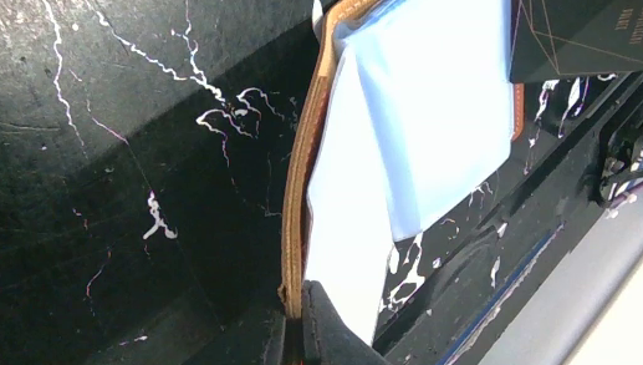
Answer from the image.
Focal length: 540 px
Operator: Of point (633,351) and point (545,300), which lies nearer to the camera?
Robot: point (545,300)
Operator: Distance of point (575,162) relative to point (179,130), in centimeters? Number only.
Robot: 31.6
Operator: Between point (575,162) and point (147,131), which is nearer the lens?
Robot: point (147,131)
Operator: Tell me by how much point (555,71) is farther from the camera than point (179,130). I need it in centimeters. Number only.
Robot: 6.6
